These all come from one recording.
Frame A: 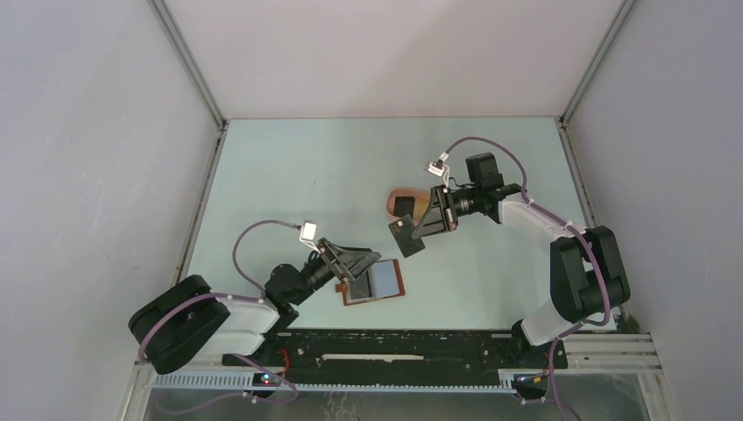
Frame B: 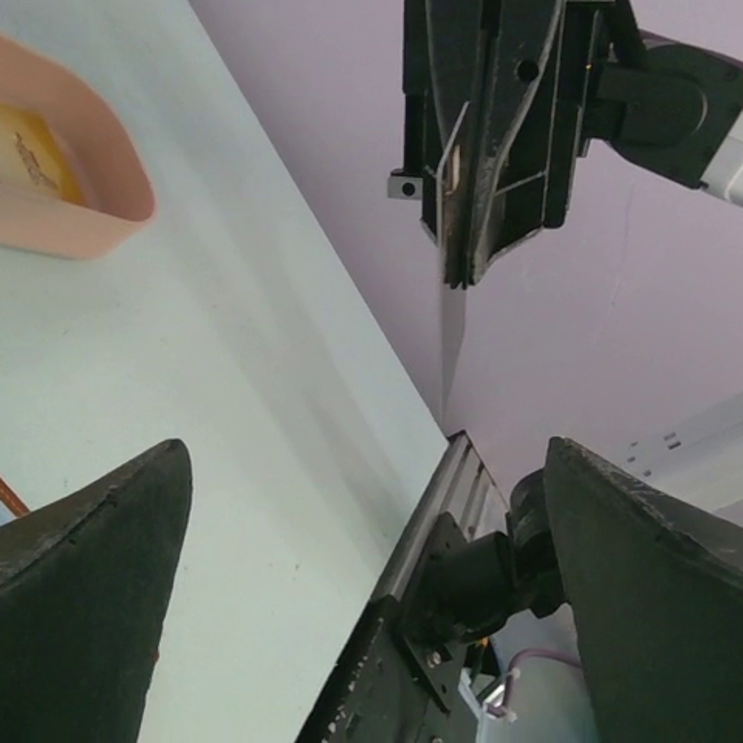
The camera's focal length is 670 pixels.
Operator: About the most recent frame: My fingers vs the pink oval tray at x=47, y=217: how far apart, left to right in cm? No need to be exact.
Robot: 14 cm to the left
